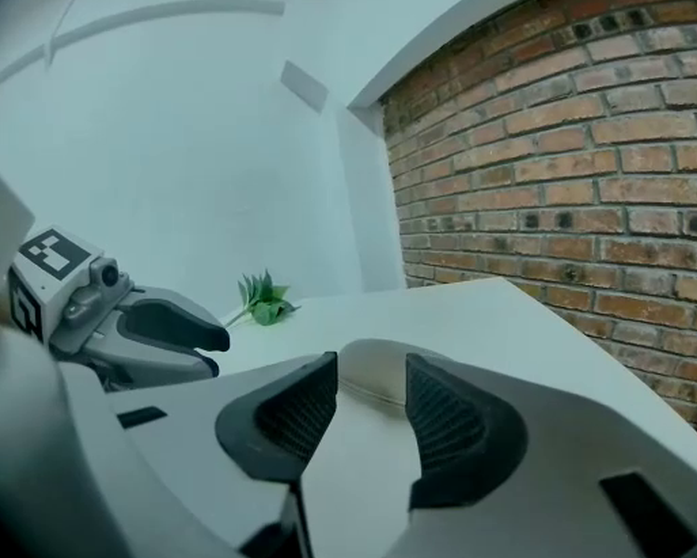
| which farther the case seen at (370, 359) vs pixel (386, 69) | pixel (386, 69) |
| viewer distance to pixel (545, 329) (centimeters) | 24 |
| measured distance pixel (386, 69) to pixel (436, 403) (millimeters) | 767 |
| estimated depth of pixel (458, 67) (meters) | 0.34 |
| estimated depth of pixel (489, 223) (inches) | 18 |
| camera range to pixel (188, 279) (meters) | 0.64 |
